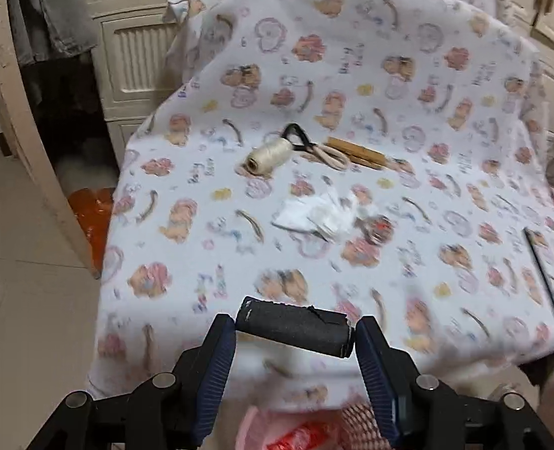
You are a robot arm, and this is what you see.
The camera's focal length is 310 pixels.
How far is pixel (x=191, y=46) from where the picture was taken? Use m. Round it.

0.29 m

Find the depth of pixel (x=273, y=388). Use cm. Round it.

19 cm

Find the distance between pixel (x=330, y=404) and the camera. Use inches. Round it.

9 in

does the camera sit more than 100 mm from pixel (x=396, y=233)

yes

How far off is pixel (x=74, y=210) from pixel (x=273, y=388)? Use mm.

667 mm

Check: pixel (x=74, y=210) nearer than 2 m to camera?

yes

